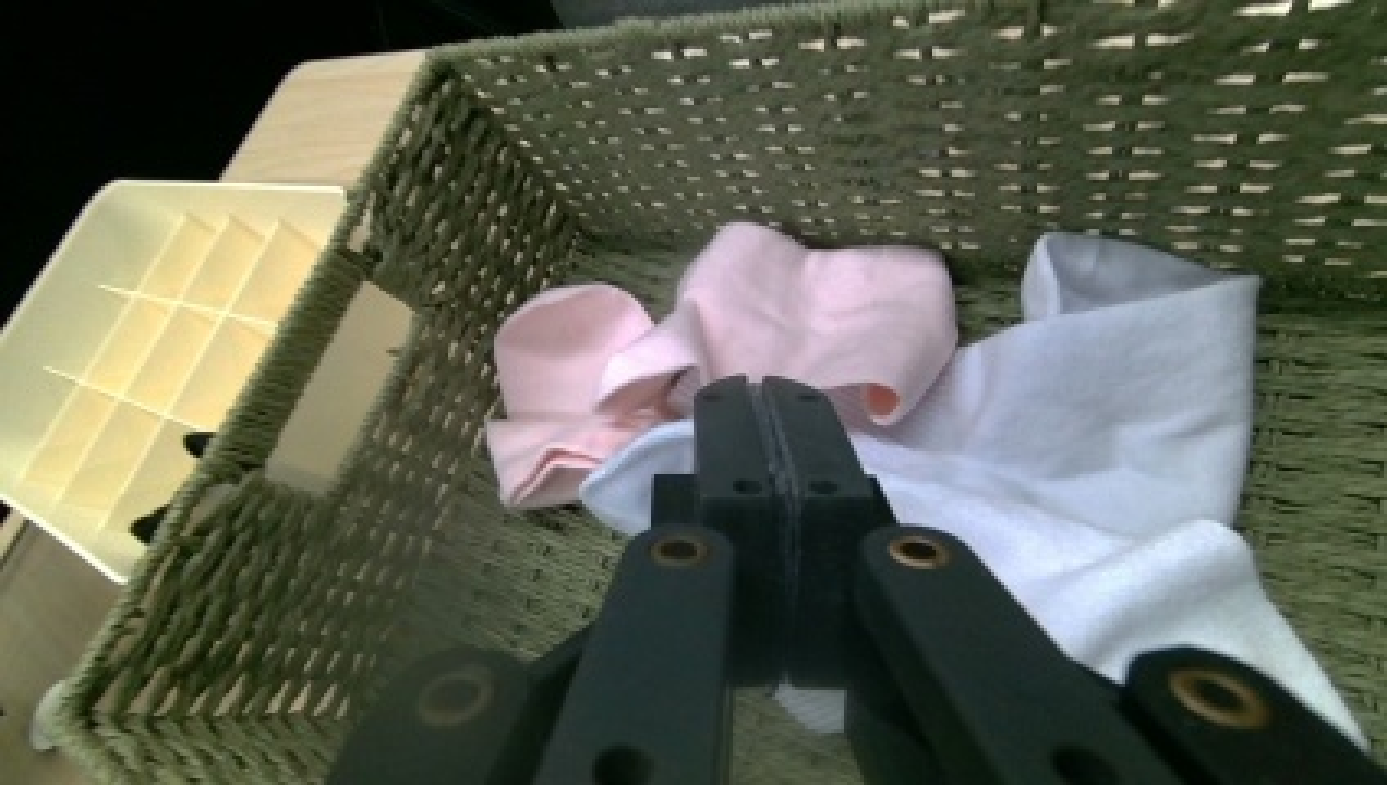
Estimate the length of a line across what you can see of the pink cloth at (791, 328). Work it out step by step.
Real size ≈ 19.1 cm
Edge pixels: (504, 399), (949, 289)
Apparent size = √((949 - 504)² + (399 - 289)²) = 458 px
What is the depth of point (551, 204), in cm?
34.3
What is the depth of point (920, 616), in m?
0.062
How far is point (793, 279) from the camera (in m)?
0.272
